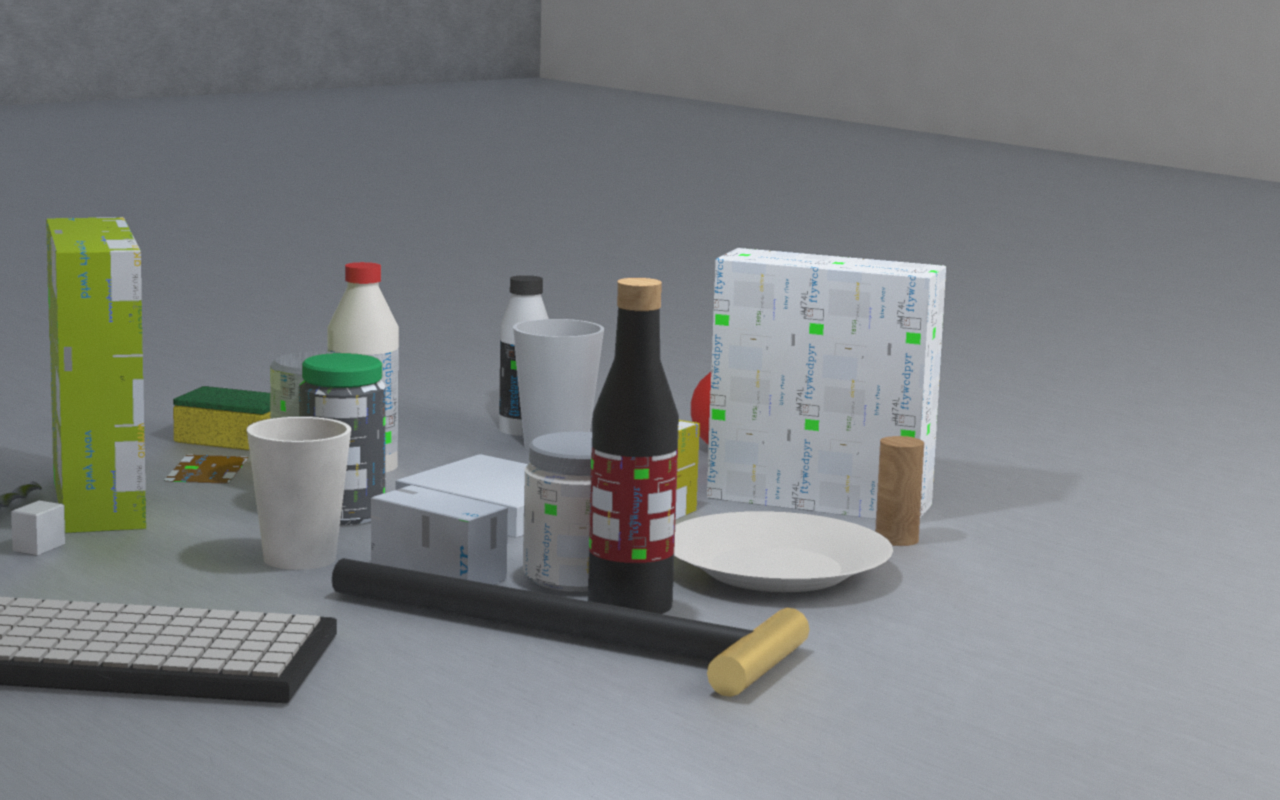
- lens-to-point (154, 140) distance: 4.09 m
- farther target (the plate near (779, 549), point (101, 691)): the plate near (779, 549)
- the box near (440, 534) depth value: 1.65 m
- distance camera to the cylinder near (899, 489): 1.79 m
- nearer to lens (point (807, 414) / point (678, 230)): point (807, 414)
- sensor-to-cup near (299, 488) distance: 1.67 m
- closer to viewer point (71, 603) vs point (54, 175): point (71, 603)
